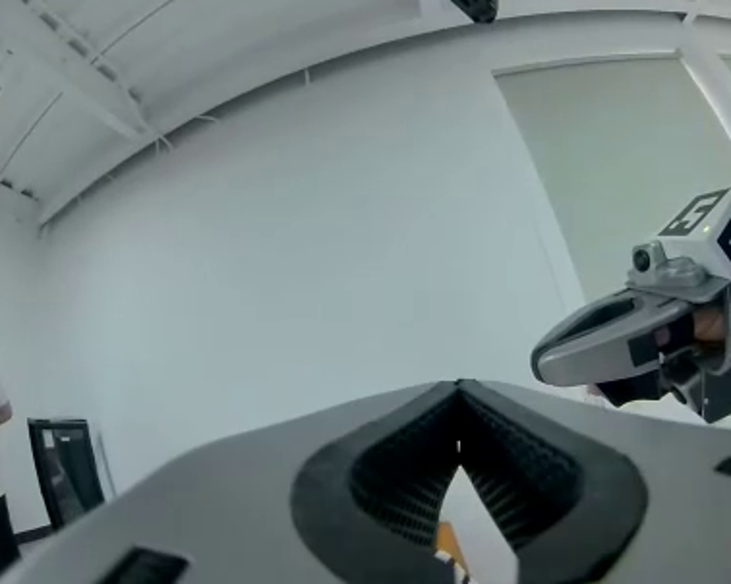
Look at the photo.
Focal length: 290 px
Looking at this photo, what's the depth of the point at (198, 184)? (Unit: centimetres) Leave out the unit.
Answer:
153.1
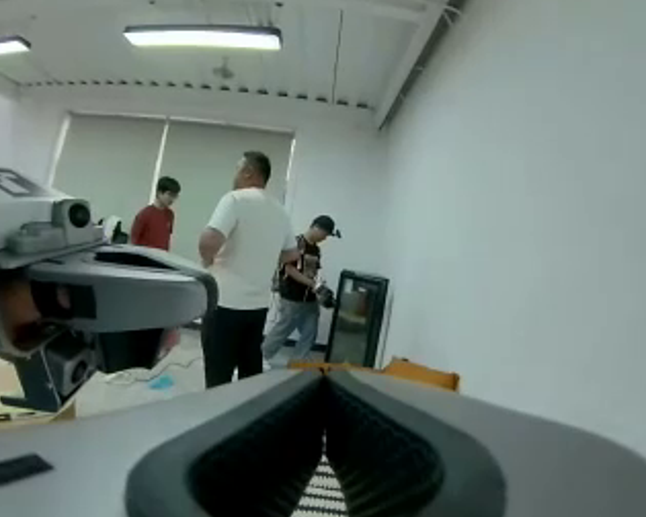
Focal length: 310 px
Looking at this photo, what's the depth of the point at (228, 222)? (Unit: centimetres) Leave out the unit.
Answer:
138.7
